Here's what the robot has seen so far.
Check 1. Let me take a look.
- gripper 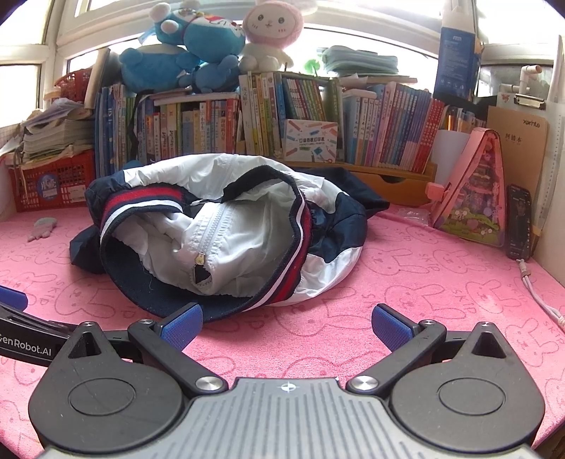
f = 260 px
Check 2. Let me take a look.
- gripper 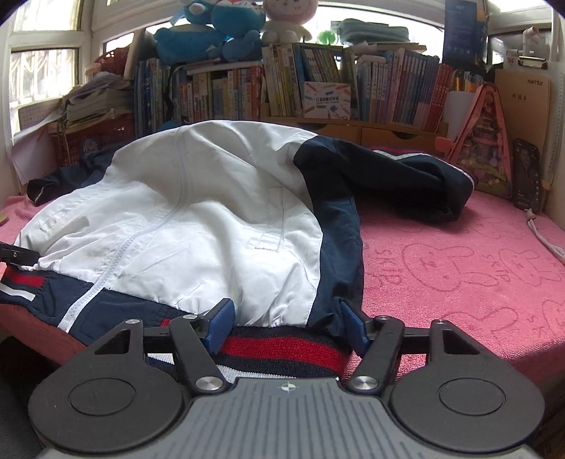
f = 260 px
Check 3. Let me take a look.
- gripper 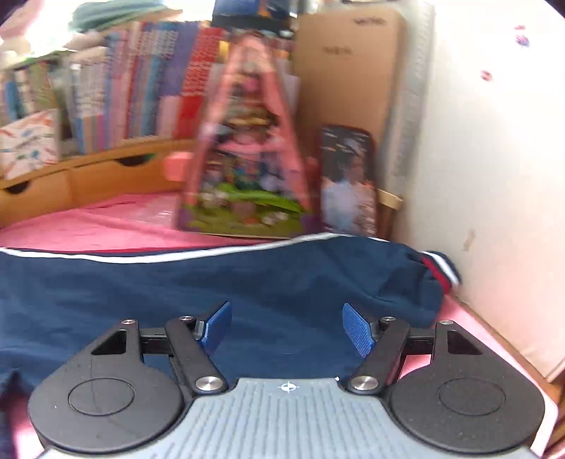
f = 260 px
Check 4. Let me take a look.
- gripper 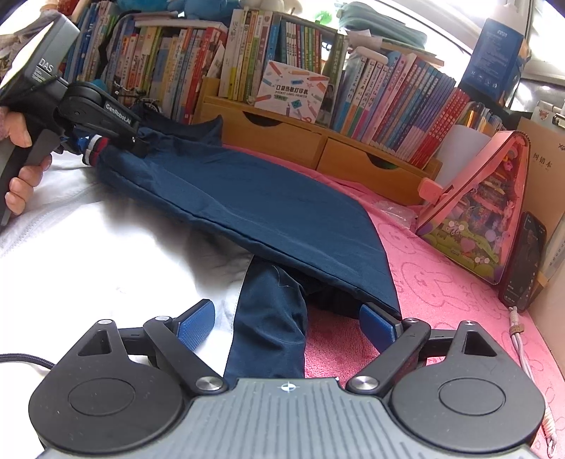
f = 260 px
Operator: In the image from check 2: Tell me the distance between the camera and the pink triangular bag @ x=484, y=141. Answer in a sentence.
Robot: The camera is 0.418 m from the pink triangular bag @ x=484, y=141.
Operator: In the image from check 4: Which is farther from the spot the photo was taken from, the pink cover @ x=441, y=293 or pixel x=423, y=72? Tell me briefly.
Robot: Looks like pixel x=423, y=72.
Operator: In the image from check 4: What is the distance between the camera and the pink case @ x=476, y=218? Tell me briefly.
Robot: Maybe 0.337 m.
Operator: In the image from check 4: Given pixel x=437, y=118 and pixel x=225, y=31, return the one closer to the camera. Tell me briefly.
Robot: Closer: pixel x=225, y=31
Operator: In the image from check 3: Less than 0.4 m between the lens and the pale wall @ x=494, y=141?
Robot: yep
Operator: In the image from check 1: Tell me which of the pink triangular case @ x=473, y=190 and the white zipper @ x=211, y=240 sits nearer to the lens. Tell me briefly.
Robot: The white zipper, it seems.
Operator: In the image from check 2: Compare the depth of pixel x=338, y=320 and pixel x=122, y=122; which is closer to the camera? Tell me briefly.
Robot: Closer: pixel x=338, y=320
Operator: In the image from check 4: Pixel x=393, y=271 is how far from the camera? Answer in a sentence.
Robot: I'd say 0.281 m.
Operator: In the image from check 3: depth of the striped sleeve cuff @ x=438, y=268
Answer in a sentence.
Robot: That's 0.218 m.
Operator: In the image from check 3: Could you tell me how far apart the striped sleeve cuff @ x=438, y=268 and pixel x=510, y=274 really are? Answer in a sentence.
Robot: My estimate is 0.094 m.
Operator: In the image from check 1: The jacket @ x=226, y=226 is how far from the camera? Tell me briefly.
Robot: 0.280 m, roughly.
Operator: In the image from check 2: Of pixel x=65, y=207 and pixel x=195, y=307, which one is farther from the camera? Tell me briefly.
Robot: Pixel x=65, y=207.
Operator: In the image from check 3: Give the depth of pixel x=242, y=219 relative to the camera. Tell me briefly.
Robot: Around 0.308 m.
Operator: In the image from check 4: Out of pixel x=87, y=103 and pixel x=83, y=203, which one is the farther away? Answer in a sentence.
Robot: Pixel x=83, y=203 is farther.
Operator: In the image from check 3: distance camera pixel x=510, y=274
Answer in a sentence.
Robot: It's 0.203 m away.
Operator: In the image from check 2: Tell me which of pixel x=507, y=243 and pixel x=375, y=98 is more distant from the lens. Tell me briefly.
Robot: Pixel x=375, y=98.
